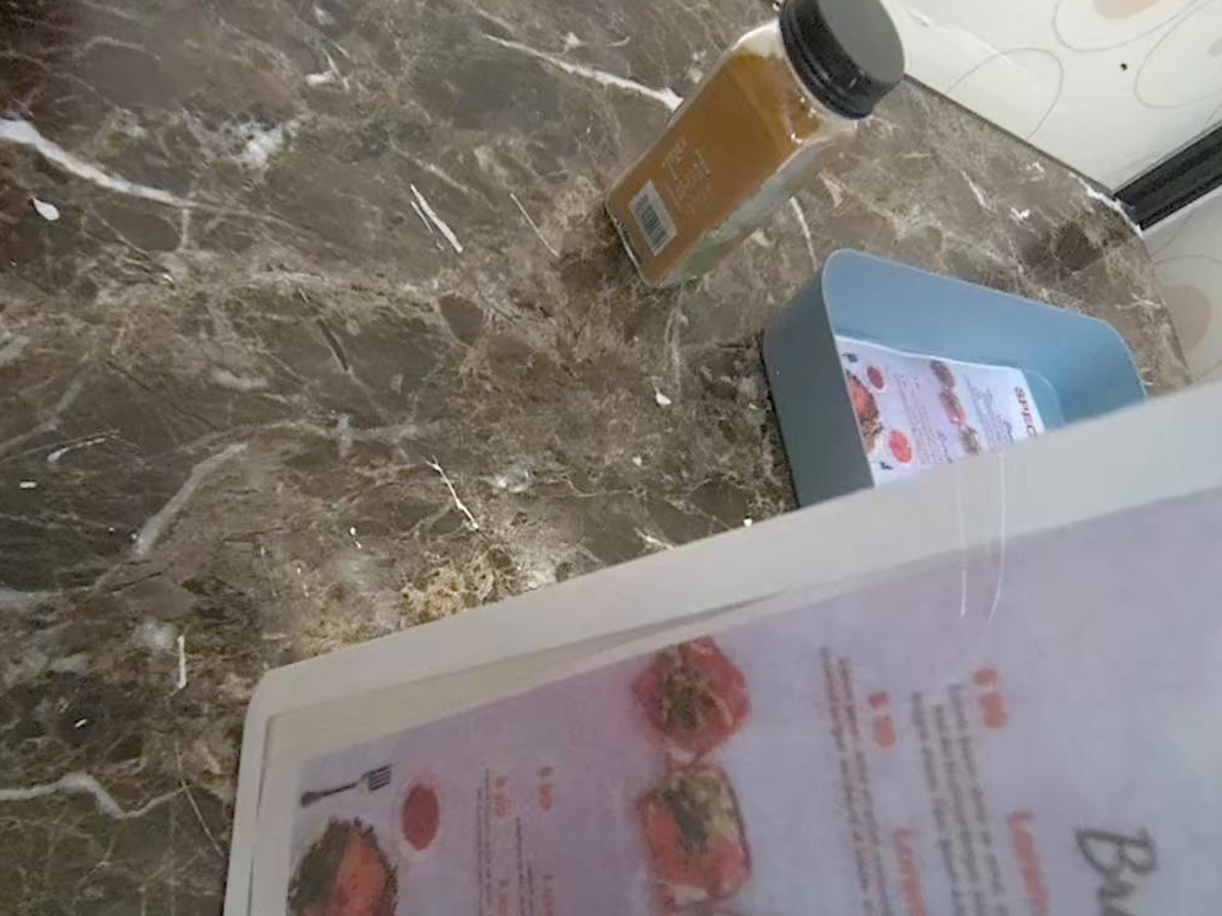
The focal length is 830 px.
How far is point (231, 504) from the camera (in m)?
0.222
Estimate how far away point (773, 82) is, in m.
0.262
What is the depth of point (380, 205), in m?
0.275
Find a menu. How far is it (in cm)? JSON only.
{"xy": [1125, 795], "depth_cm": 7.8}
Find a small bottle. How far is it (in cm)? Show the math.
Pixel: (781, 103)
Edges: (704, 80), (803, 181)
Span in the image = √((803 − 704)² + (181 − 80)²) = 141 px
Real span ≈ 4.6 cm
Distance = focal length × real span ÷ span in the image = 830 × 4.6 ÷ 141 = 27.1 cm
